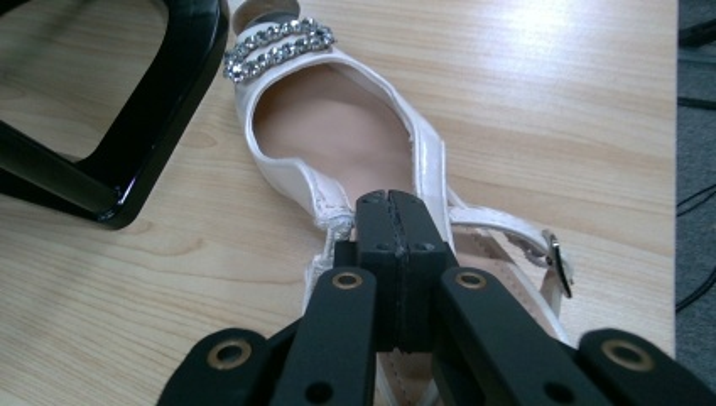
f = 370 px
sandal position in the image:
(338, 144)
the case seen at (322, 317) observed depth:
not in the image
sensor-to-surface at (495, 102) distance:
8.0 inches
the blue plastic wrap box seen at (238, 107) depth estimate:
no blue plastic wrap box in view
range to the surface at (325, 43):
7.1 inches
